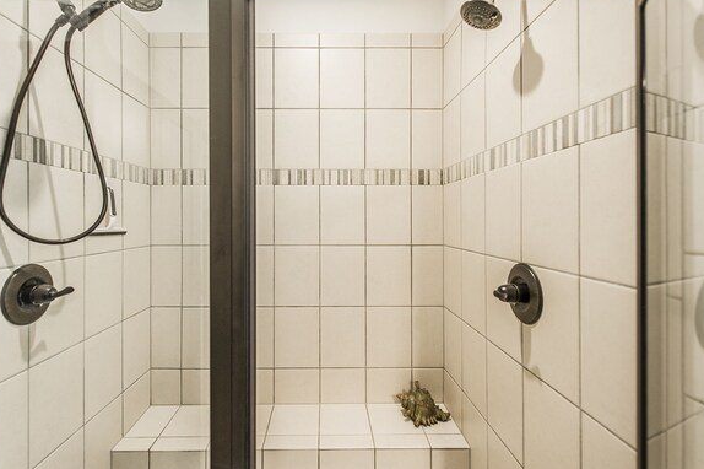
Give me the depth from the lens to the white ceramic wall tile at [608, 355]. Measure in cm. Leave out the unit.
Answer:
98.6
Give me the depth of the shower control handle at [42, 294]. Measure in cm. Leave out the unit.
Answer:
114.6
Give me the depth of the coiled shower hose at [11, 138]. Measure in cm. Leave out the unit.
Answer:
110.1
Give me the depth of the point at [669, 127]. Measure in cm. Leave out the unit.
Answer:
82.5
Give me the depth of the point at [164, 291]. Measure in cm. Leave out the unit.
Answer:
109.3
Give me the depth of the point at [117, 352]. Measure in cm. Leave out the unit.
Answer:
119.7
